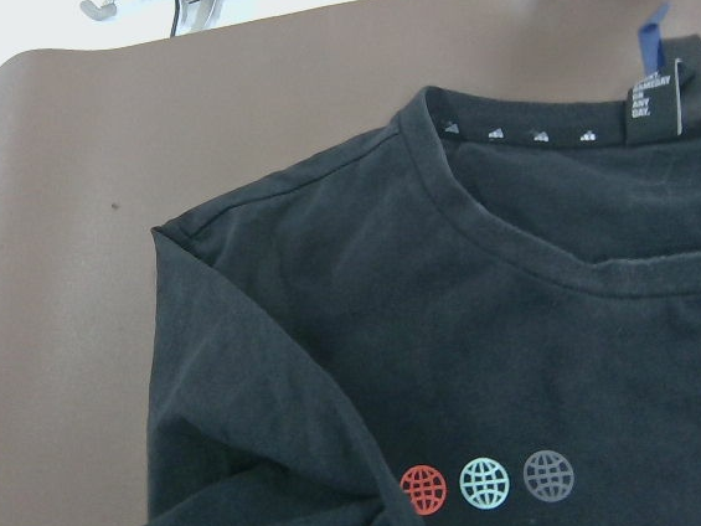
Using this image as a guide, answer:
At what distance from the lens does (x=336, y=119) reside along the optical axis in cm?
30.3

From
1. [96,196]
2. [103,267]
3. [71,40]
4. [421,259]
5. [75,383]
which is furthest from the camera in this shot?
[71,40]

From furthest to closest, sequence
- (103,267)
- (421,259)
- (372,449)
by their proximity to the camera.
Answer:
(103,267)
(421,259)
(372,449)

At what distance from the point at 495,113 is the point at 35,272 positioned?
25.1 cm

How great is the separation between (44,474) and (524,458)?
20.8cm

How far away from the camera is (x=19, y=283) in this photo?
30.7 cm

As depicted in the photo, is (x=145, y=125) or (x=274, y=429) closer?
(x=274, y=429)

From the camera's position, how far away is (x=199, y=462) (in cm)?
22.9

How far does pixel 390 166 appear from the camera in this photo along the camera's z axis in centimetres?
27.4

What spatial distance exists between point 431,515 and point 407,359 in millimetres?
60

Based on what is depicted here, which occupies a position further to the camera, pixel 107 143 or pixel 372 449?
pixel 107 143

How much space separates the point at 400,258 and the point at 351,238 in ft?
0.083

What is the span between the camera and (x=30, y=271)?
1.014ft

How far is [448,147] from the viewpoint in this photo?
10.66 inches

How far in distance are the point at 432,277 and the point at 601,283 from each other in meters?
0.068

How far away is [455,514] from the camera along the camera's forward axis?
0.211 metres

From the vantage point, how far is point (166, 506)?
22.5 cm

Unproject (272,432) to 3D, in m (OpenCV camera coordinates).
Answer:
(-0.029, 0.064, 0.218)

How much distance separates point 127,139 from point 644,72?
274mm

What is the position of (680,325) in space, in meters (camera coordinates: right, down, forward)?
(0.126, 0.024, 0.218)

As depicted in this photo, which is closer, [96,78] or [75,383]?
[75,383]

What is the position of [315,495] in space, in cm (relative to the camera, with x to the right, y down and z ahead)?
(-1.3, 8.6, 21.3)

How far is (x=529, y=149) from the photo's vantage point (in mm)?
266
